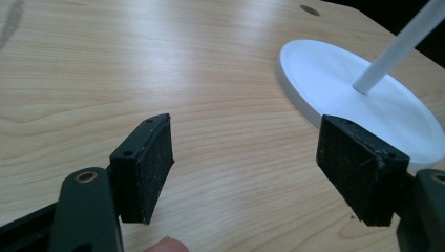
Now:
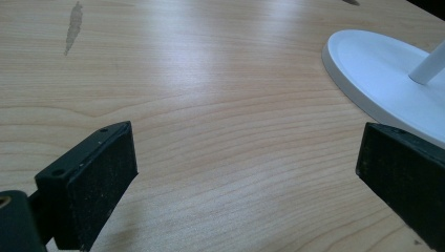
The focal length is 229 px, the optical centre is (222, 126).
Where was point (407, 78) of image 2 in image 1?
[351, 87]
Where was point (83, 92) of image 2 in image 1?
[13, 96]
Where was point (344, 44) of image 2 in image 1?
[297, 53]
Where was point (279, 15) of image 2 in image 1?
[239, 22]
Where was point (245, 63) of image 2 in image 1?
[196, 69]
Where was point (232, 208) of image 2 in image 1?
[160, 215]
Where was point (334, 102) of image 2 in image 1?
[279, 109]
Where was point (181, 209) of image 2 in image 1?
hidden
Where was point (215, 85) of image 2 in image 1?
[161, 91]
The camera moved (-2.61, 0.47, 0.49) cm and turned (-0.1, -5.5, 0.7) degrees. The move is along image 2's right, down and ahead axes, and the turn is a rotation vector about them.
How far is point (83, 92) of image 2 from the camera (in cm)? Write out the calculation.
Match in image 1: (13, 96)
Lens distortion: small
With the camera's turn undone = (13, 96) rotated by (0.1, 5.5, -0.7) degrees = (50, 100)
Disparity in x = 50 - 83 = -33 px
Pixels from centre = 50 - 222 = -172 px
Depth = (focal length · move right - pixels from centre · move ahead) / disparity = (229 · (-2.61) - (-172) · 0.49) / (-33) = (-597.69 - (-84.28)) / (-33) = -513.41 / (-33) = 15.6 cm
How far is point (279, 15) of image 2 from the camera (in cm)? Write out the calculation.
Match in image 1: (239, 22)
Lens distortion: small
With the camera's turn undone = (239, 22) rotated by (0.1, 5.5, -0.7) degrees = (260, 20)
Disparity in x = 260 - 279 = -19 px
Pixels from centre = 260 - 222 = 38 px
Depth = (focal length · move right - pixels from centre · move ahead) / disparity = (229 · (-2.61) - 38 · 0.49) / (-19) = (-597.69 - 18.62) / (-19) = -616.31 / (-19) = 32.4 cm
